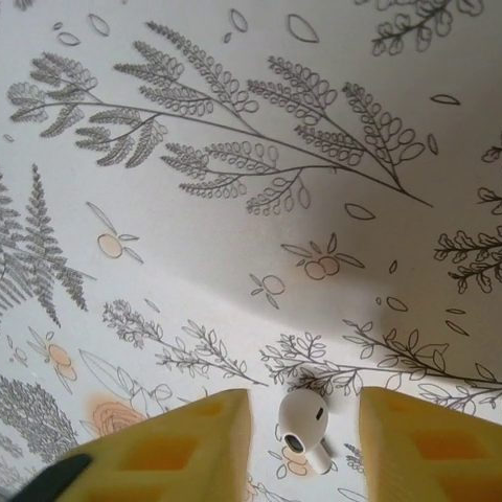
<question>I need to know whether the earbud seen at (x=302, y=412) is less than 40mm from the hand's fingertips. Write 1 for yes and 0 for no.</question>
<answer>1</answer>
